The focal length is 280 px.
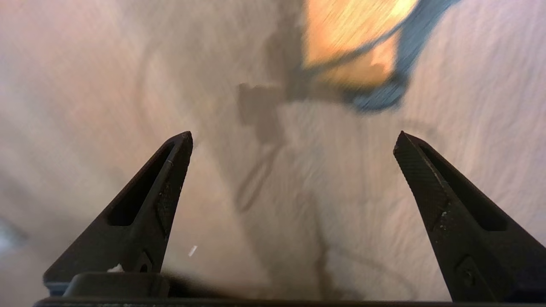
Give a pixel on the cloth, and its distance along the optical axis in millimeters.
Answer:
[349, 39], 159 millimeters

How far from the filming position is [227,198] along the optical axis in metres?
0.319

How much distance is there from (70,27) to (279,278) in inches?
16.12

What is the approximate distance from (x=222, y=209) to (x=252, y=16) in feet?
0.735

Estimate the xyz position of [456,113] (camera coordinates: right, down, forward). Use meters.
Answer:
(0.149, -0.028, 0.213)

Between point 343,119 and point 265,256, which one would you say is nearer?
point 343,119

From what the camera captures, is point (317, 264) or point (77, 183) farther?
point (317, 264)

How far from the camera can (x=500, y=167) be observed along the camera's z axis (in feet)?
0.788

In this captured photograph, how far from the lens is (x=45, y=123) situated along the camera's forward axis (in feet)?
0.923

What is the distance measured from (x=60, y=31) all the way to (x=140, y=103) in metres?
0.076

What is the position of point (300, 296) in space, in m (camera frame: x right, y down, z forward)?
(0.055, 0.256, 0.472)

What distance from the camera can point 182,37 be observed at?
0.204 metres

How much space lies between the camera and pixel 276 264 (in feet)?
1.332

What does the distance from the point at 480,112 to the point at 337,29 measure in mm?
143

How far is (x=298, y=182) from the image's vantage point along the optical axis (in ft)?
0.939

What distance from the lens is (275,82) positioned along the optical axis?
21.7 centimetres

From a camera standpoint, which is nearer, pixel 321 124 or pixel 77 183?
pixel 321 124

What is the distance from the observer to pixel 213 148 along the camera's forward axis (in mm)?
271
